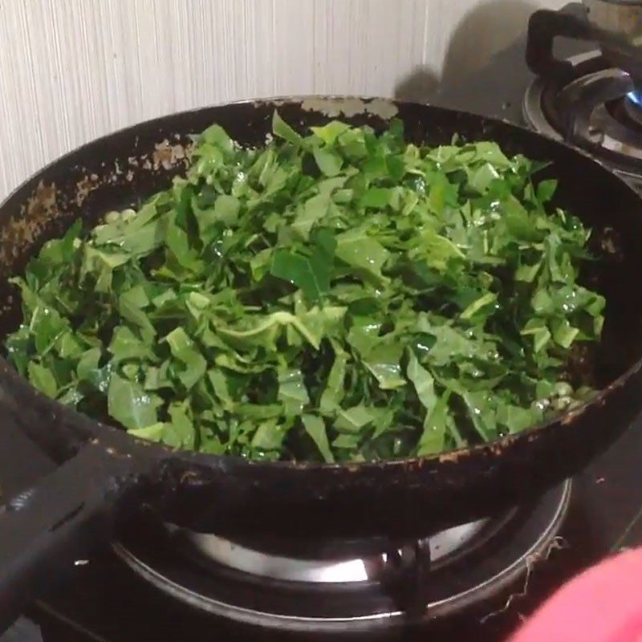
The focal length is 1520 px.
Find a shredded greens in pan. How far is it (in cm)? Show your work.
Location: (318, 301)
Edges: (10, 337), (595, 293)
Apparent span = √((595 − 10)² + (337 − 293)²) = 587 px
True span ≈ 24.5 cm
Depth = focal length × true span ÷ apparent span = 1520 × 24.5 ÷ 587 = 63.4 cm
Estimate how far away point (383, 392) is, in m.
0.600
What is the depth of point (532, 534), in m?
0.629
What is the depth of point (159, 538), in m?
0.625
